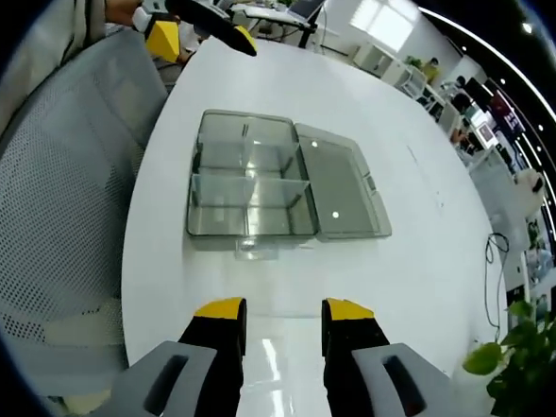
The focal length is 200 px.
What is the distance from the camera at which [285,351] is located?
6.28 inches

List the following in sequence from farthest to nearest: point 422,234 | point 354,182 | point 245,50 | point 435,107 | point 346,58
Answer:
point 346,58
point 435,107
point 422,234
point 354,182
point 245,50

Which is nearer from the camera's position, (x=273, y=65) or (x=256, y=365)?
(x=256, y=365)

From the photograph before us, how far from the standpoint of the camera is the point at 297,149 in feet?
0.75

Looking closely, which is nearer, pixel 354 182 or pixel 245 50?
pixel 245 50

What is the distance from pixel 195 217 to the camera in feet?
0.65

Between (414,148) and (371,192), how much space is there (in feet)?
1.18

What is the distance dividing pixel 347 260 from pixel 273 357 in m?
0.14

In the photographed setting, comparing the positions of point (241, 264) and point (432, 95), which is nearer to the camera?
point (241, 264)

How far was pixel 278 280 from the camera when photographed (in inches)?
7.66

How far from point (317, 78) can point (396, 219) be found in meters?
0.43

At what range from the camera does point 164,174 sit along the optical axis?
212 millimetres

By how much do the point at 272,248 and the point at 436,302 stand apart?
314 mm

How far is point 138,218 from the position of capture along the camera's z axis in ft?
0.59

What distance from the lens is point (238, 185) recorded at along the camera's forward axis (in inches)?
7.28

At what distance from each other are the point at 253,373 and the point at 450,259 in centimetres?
42.1

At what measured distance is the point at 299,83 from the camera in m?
0.42

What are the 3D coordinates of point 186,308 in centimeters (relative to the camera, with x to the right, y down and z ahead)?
(-8.6, 9.3, 15.5)

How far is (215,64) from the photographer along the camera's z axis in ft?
1.23

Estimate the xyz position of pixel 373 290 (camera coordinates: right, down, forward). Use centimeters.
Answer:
(12.0, 10.4, 21.7)

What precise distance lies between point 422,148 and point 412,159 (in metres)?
0.13

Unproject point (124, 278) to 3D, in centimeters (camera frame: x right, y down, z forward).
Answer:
(-15.5, 6.9, 14.6)

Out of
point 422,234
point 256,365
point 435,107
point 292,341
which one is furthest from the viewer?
point 435,107
